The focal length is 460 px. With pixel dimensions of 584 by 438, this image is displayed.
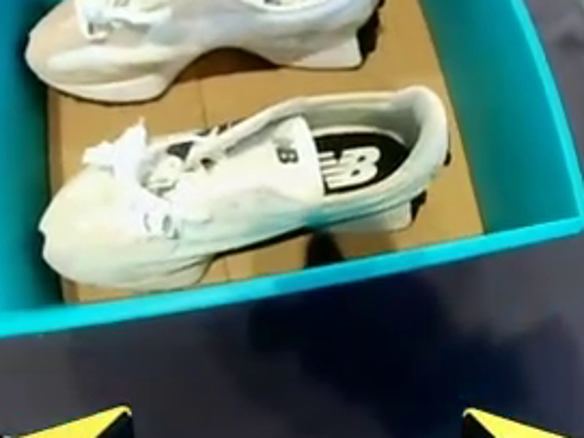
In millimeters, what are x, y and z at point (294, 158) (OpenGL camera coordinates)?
(1, 35, -259)

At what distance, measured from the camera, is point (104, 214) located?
11.09 inches

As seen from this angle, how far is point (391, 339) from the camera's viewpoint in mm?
346

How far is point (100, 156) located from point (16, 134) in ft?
0.362

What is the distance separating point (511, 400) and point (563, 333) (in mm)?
78

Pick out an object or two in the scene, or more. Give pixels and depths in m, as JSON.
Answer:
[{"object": "shoebox", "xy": [229, 292], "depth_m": 0.211}]

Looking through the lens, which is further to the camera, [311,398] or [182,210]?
[311,398]

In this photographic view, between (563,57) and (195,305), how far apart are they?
42.7cm

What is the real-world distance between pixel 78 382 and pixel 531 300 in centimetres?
39.5

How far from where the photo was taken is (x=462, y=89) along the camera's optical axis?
34.4 centimetres

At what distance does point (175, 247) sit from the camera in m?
0.273

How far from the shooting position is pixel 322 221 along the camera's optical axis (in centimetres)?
27.8

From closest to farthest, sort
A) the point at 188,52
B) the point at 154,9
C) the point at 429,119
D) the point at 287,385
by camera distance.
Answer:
the point at 429,119 → the point at 154,9 → the point at 188,52 → the point at 287,385

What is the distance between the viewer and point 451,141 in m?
0.366

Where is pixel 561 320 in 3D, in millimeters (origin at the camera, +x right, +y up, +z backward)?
(243, -88, -351)

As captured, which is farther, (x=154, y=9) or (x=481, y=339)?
(x=481, y=339)

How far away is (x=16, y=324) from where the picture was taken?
0.210 m

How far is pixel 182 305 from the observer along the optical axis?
209 mm
